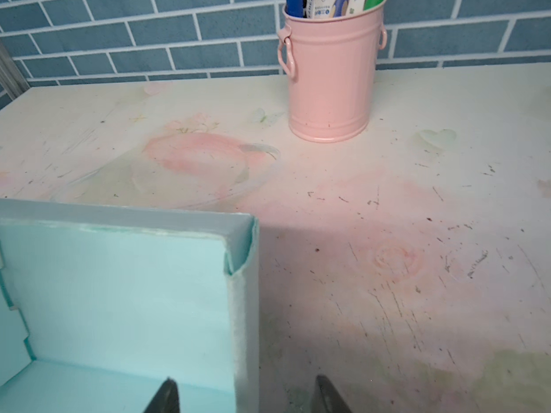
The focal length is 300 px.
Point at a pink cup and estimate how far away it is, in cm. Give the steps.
Pixel: (332, 47)
Endpoints: (330, 19), (350, 138)
Apparent size = sqrt((350 - 330)^2 + (138 - 19)^2) = 121 px
Real size ≈ 11.5 cm
Distance = focal length * real size / apparent size = 300 * 11.5 / 121 = 28.5 cm
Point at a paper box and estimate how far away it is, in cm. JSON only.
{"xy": [111, 300], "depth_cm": 16.5}
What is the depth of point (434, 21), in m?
0.38
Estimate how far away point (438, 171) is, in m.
0.29
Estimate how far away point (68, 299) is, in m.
0.17
